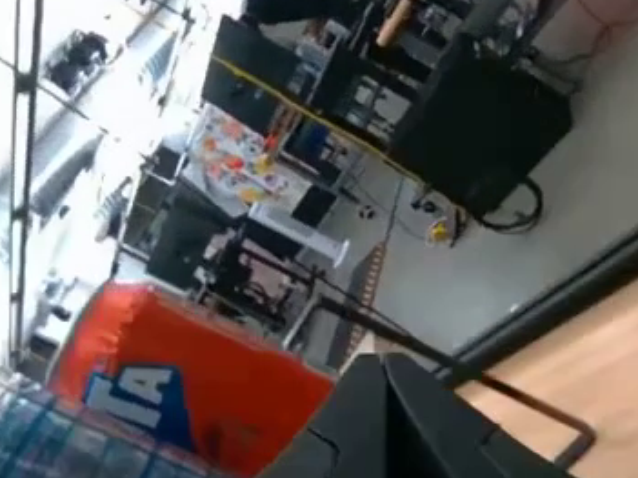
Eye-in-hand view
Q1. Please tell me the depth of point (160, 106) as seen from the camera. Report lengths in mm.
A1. The depth of point (160, 106) is 4477 mm.

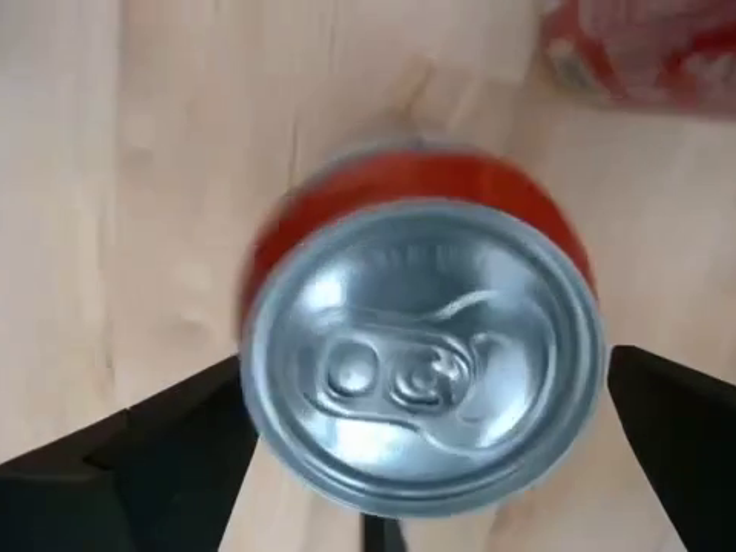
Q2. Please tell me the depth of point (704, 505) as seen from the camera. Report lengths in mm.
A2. The depth of point (704, 505) is 76 mm.

